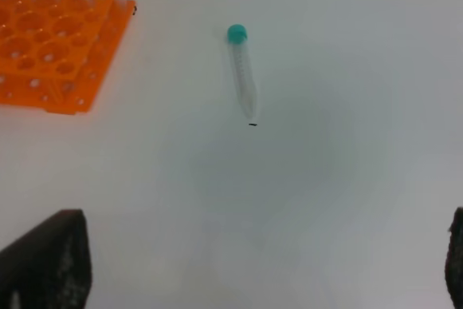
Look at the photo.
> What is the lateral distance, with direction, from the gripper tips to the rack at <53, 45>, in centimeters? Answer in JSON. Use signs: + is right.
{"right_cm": -17.8}
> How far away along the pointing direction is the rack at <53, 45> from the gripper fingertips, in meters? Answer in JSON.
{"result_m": 0.351}
